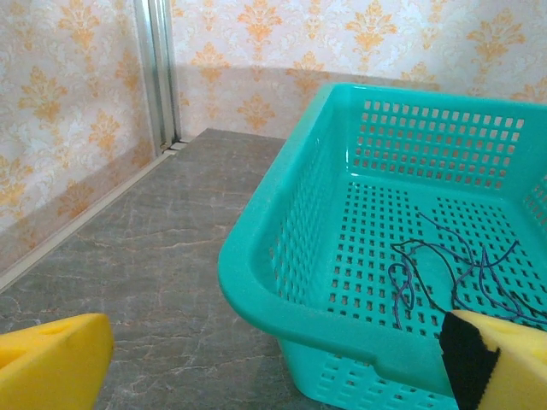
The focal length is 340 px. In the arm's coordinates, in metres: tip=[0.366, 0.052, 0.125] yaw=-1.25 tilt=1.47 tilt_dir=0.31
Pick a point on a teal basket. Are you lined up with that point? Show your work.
Teal basket: at (257, 283)
Spot straight below the gripper: below the image
Offset right in the image ≈ -0.005 m
Offset up in the image ≈ 0.025 m
Image right, in the arm's axes = (cos(yaw), sin(yaw)) = (cos(-1.25), sin(-1.25)) = (0.315, -0.949)
Image up, in the arm's axes = (-sin(yaw), cos(yaw)) = (0.949, 0.315)
Move = offset right * image right + offset up * image up = -0.005 * (0.315, -0.949) + 0.025 * (0.949, 0.315) = (0.022, 0.013) m
New position = tip + move = (0.366, 0.052) + (0.022, 0.013) = (0.388, 0.065) m
Distance to move = sqrt(0.022^2 + 0.013^2) = 0.026 m
Lined up (within 0.02 m)? 0.026 >= 0.02, so no
